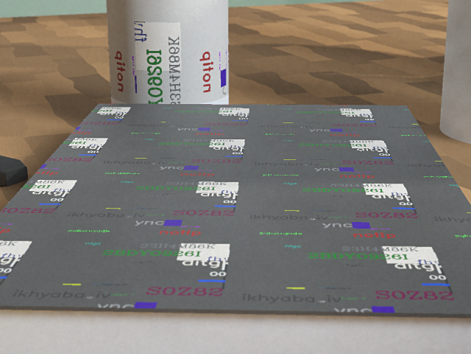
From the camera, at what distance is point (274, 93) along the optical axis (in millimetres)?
484

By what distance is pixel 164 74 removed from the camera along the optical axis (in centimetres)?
38.2

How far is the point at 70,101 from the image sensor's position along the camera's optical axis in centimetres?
46.5

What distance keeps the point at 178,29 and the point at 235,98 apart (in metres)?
0.100

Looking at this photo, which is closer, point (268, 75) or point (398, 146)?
point (398, 146)

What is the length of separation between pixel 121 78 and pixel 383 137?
0.434ft

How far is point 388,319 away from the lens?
0.186 meters

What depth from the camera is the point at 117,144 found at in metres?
0.315

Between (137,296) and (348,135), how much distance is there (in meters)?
0.156

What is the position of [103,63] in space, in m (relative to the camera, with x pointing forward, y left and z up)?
(0.580, 0.091, 0.078)

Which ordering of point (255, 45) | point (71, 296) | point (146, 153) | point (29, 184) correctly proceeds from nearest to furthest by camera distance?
point (71, 296)
point (29, 184)
point (146, 153)
point (255, 45)

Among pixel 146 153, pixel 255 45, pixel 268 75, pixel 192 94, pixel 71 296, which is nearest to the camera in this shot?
pixel 71 296

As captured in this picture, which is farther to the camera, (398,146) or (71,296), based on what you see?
(398,146)

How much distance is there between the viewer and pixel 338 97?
47.2 cm

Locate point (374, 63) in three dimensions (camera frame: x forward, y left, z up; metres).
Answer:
(0.573, -0.094, 0.077)

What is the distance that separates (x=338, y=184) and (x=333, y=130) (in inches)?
2.72

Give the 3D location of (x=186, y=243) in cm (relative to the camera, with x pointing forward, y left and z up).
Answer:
(22.2, 1.3, -1.7)

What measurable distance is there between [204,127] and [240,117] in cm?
2.3

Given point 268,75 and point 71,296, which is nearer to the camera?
point 71,296

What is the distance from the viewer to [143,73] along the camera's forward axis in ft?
1.257

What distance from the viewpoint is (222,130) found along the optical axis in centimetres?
33.4

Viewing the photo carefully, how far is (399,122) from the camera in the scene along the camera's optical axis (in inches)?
13.58

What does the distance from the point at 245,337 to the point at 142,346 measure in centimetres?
2.4
